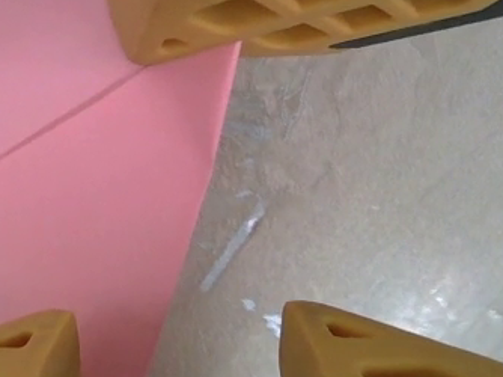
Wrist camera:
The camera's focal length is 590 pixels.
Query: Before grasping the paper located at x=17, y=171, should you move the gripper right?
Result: No
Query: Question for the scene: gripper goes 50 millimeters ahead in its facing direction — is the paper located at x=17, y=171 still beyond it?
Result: No
